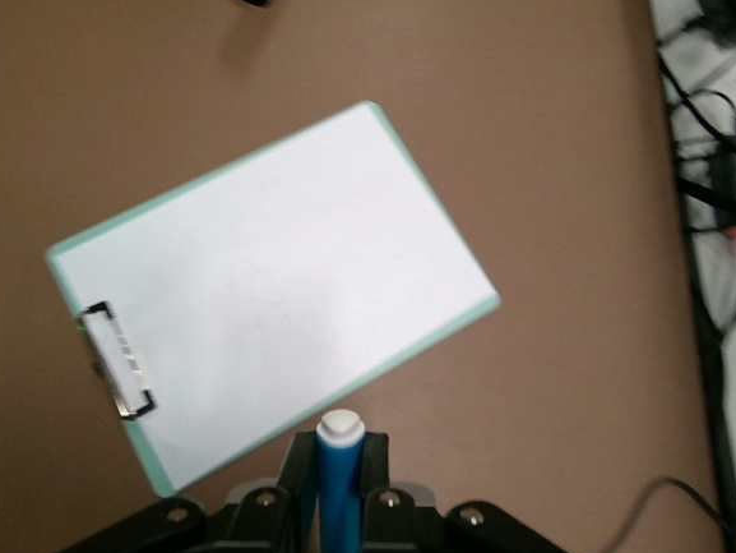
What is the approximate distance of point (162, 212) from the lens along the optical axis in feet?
1.373

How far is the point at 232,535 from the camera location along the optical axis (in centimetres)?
10.3

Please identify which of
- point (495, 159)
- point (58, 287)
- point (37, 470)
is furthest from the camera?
point (495, 159)

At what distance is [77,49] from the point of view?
45.7 centimetres

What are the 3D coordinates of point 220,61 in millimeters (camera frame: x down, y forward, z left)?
(-200, 464, 138)

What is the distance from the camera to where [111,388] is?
14.76 inches

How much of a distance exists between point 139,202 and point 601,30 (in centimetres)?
48.5

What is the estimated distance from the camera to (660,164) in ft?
1.548

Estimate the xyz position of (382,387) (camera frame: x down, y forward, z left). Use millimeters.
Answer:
(89, 395, -11)

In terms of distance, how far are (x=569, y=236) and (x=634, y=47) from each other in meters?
0.231

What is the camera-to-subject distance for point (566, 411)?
401mm

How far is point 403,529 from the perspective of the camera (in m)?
0.106

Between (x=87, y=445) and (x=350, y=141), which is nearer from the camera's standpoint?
(x=87, y=445)

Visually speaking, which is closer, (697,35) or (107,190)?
(107,190)

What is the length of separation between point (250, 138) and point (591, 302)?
1.098 feet

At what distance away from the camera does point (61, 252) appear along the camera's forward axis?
1.323 feet

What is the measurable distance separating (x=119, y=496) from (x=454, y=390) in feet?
0.872

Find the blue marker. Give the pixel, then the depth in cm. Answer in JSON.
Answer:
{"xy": [342, 502], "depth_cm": 14.7}
